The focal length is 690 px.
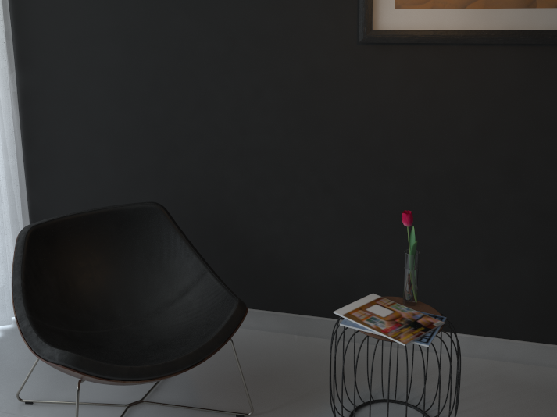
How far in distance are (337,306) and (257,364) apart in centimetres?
44

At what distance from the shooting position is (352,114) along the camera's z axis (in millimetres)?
2855

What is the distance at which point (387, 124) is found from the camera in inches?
112

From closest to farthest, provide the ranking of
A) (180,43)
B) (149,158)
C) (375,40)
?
(375,40) < (180,43) < (149,158)

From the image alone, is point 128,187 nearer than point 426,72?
No

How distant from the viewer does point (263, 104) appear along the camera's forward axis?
293 centimetres

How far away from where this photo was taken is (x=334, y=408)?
8.24ft

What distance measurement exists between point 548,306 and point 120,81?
81.0 inches

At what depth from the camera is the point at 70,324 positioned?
257 centimetres

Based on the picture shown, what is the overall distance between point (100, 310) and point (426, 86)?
1557 millimetres

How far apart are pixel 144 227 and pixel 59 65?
895mm

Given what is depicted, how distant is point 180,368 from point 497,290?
1.40 meters

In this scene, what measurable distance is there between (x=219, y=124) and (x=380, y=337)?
1.19 meters

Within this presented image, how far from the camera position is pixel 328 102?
2.86 m

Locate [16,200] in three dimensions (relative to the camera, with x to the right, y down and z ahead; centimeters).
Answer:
(-125, -4, 324)

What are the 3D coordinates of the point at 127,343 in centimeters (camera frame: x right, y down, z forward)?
(-56, 50, 260)

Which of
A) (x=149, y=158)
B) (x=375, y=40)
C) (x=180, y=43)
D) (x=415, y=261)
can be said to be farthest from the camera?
(x=149, y=158)

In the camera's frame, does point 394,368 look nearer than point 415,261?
No

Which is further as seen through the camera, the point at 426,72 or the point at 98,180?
the point at 98,180

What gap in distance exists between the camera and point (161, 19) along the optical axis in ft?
9.57

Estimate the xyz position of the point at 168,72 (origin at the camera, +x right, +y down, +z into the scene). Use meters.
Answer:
(-0.49, -0.60, 2.99)

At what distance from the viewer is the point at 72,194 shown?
3.30 meters

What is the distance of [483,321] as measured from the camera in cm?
301
